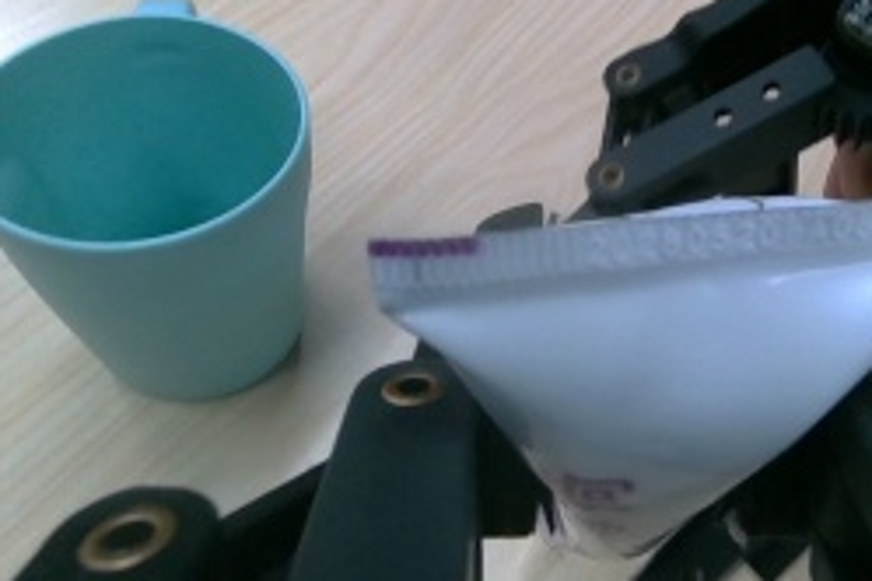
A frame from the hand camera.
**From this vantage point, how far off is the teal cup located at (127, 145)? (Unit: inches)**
about 10.0 inches

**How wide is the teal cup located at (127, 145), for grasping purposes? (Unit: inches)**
about 3.4 inches

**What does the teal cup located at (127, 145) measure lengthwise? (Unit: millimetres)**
about 124 millimetres

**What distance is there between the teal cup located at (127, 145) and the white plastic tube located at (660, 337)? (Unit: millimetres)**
about 241 millimetres

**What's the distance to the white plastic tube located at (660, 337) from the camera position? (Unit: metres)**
about 0.067 metres

